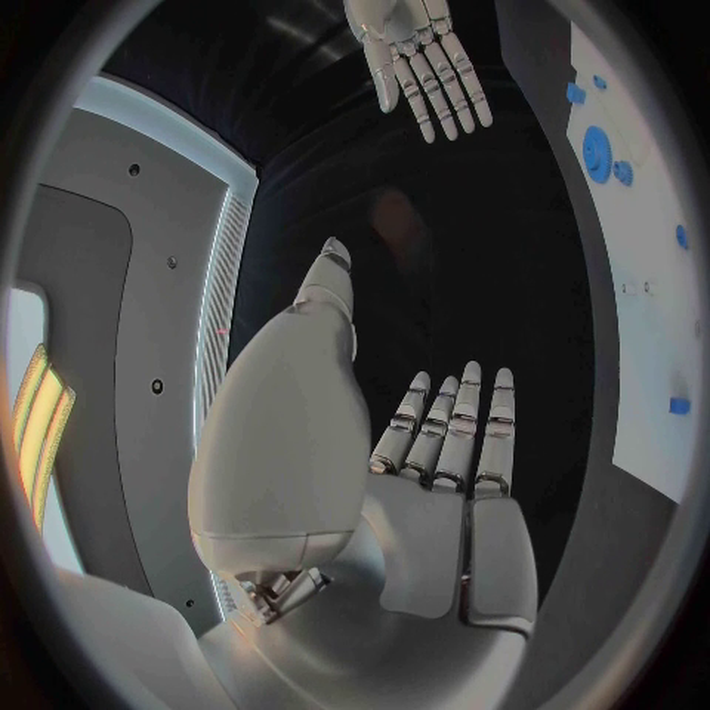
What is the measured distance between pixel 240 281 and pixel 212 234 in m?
0.34

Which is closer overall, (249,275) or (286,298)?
(286,298)

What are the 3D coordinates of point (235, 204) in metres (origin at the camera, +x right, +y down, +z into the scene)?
(-0.847, -0.833, 1.089)

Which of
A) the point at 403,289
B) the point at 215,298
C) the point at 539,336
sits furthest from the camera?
the point at 215,298

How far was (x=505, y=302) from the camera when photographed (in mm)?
428

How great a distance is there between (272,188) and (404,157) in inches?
32.96

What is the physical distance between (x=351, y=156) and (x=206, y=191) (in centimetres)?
101.7

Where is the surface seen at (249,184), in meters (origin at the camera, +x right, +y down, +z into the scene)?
(-0.777, -0.975, 1.107)

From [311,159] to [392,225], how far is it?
635mm

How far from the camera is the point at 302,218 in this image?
82.6 cm

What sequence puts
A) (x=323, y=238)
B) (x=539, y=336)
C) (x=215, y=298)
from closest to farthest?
1. (x=539, y=336)
2. (x=323, y=238)
3. (x=215, y=298)

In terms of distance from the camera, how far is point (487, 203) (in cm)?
45.0

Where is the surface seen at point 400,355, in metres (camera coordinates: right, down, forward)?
(0.118, 0.001, 0.566)

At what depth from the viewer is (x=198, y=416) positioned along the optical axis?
3.203 feet

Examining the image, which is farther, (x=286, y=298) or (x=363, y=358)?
(x=286, y=298)

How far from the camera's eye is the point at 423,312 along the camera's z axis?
538mm

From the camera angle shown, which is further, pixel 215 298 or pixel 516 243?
pixel 215 298

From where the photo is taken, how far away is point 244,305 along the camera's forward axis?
3.429 ft

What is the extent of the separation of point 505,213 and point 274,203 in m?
1.11

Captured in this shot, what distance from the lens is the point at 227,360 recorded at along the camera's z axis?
1111mm

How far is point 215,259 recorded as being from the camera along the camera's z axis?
3.370 feet

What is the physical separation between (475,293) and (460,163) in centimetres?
37.0

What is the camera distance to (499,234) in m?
0.43
